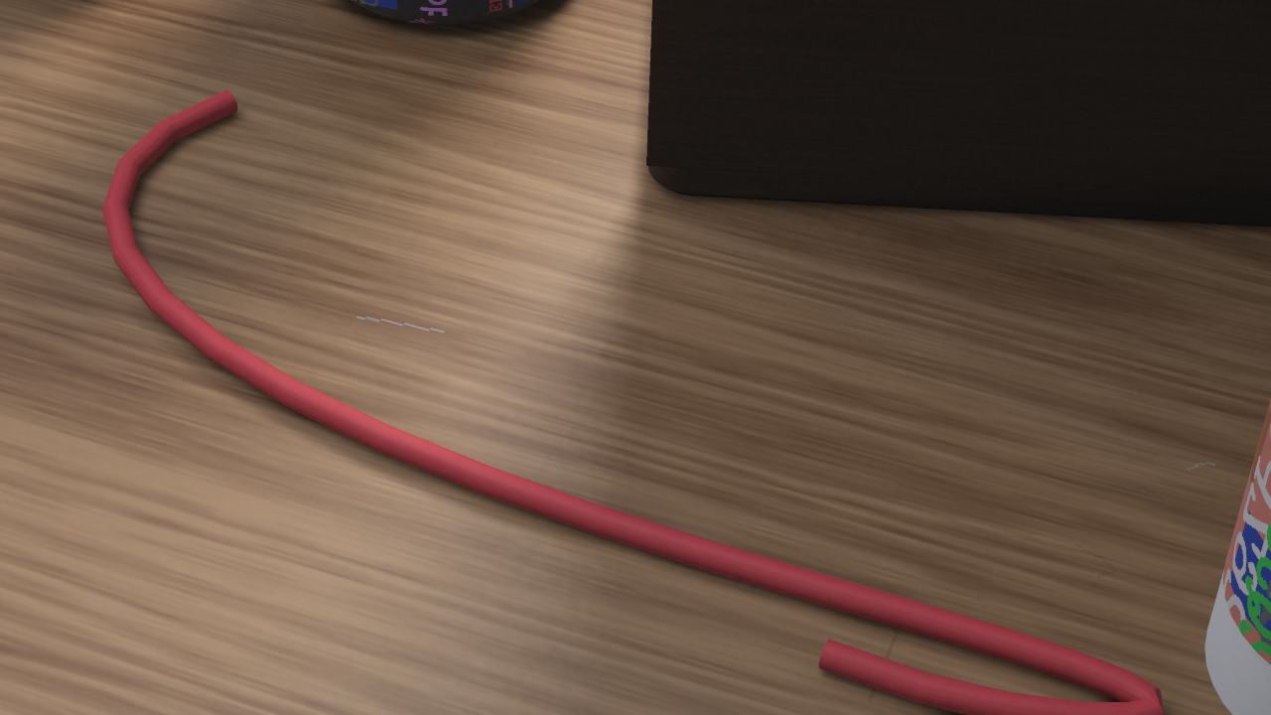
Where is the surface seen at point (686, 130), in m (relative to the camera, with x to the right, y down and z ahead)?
(0.009, -0.041, 0.428)

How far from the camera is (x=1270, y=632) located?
13.16 inches

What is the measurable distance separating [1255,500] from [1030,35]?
0.109 m

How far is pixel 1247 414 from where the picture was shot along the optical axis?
1.314ft

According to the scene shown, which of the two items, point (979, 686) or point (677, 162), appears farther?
point (677, 162)

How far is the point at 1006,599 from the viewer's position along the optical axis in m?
0.366

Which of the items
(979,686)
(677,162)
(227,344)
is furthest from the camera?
(677,162)

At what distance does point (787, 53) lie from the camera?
414mm

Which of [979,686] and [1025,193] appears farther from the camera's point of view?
[1025,193]

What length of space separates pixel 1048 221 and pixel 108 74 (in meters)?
0.187

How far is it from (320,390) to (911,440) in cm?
10.0

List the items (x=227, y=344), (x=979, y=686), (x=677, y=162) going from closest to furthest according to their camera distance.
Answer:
(x=979, y=686), (x=227, y=344), (x=677, y=162)

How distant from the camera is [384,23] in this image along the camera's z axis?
0.485 metres

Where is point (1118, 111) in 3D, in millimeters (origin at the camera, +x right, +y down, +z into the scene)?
(86, -44, 419)

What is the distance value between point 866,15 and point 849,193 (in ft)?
0.139

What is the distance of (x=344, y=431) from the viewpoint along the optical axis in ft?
1.270

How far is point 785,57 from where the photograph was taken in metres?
0.414

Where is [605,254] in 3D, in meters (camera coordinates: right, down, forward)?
(-0.006, -0.019, 0.428)

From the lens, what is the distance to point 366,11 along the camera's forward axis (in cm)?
48.8

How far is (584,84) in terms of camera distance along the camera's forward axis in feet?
1.541

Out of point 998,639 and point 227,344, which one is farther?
point 227,344

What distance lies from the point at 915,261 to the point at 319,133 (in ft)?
0.387
